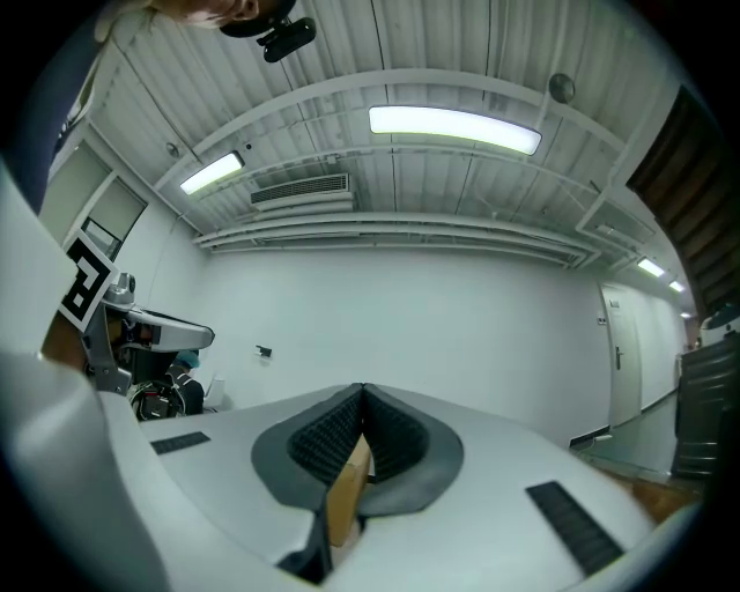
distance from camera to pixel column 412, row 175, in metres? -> I'd estimate 1.483 metres.
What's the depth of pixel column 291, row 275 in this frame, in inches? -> Pixel column 291, row 275 sits about 84.5 inches away.
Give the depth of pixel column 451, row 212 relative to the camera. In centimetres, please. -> Maybe 179.6 centimetres.
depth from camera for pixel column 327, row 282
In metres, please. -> About 2.014 metres.
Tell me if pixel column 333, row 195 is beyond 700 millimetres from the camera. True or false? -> True.
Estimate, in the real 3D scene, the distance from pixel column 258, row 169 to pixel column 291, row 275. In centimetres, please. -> About 128.0 centimetres, straight-line.
